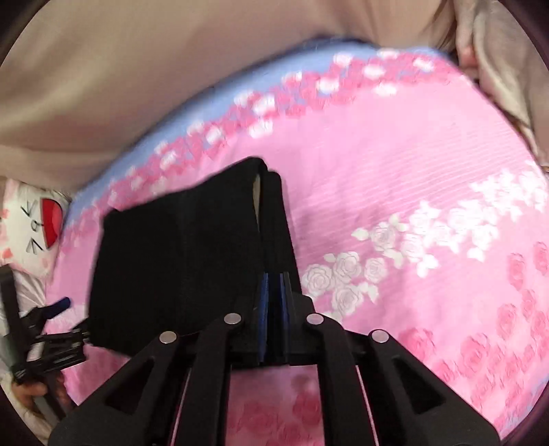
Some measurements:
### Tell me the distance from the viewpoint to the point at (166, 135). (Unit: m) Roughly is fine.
0.37 metres.

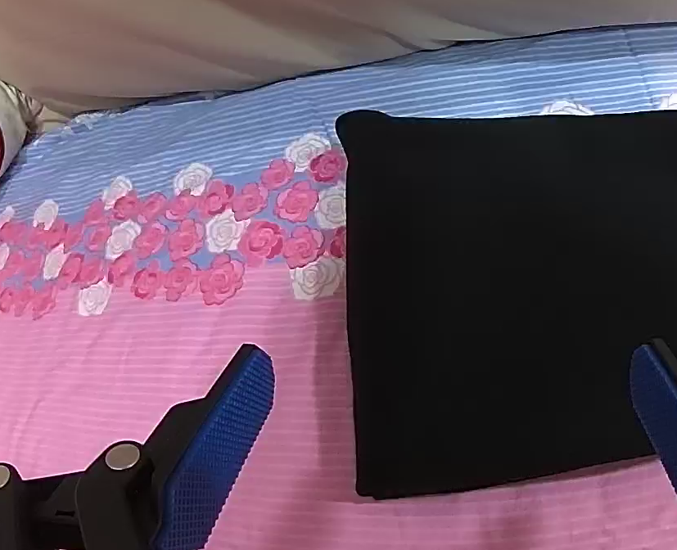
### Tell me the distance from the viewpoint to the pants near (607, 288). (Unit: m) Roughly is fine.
0.22 metres.

